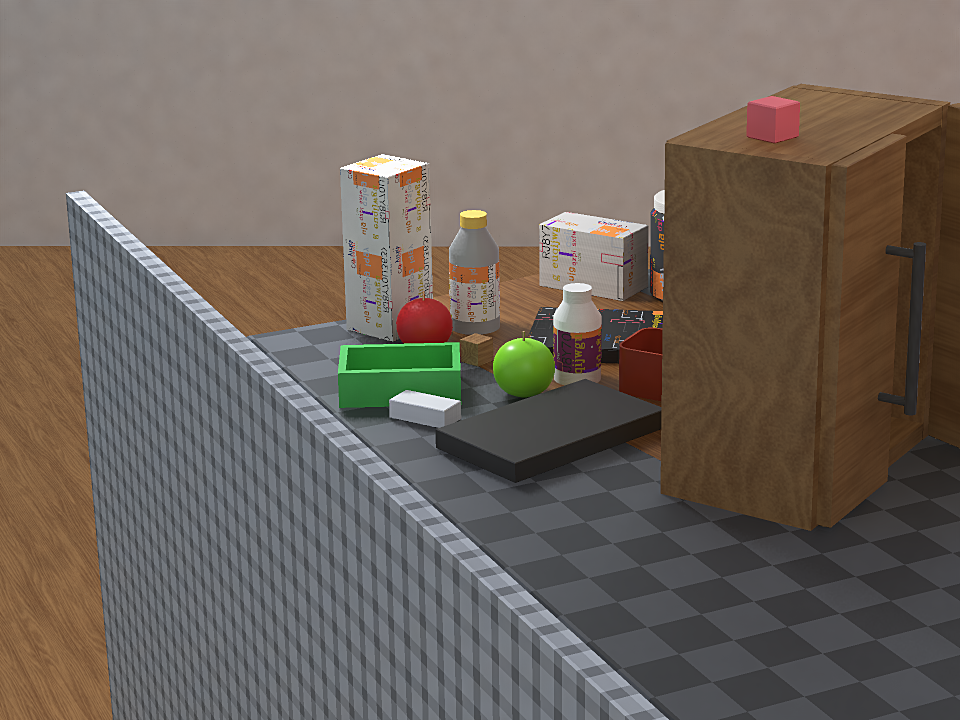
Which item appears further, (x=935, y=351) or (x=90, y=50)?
(x=90, y=50)

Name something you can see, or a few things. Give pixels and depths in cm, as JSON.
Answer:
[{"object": "block", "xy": [773, 119], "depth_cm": 180.0}]

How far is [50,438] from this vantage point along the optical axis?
458.4 centimetres

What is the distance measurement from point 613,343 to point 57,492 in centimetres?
229.8

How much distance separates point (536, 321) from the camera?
92.09 inches

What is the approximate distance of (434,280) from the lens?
5.580 metres

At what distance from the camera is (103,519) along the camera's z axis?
2321mm

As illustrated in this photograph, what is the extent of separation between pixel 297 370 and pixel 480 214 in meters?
0.273

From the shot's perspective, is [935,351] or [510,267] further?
[510,267]

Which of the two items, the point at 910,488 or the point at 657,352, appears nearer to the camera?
the point at 910,488

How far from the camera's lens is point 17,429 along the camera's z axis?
4.636 metres

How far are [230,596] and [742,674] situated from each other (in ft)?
1.691

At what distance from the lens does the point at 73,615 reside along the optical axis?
3.788m

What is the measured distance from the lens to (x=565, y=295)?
217.4 centimetres

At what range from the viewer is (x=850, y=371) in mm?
1820

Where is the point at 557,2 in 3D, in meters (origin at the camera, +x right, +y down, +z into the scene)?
(0.208, -0.960, 5.611)

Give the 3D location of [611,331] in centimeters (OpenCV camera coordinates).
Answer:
(14.5, -3.1, 230.3)

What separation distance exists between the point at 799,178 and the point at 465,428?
1.493ft
